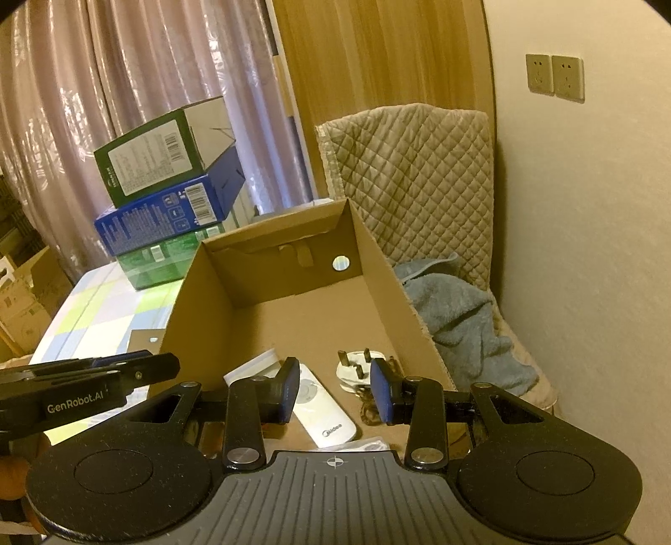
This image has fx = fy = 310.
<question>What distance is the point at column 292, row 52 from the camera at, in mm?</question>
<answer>523mm</answer>
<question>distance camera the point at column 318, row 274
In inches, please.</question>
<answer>18.2in</answer>
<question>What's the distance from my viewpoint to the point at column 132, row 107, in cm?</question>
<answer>109.5cm</answer>
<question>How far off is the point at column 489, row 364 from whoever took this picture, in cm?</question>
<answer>62.8cm</answer>
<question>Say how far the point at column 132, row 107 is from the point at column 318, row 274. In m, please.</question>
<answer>1.438m</answer>
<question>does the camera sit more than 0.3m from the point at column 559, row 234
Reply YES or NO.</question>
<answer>YES</answer>
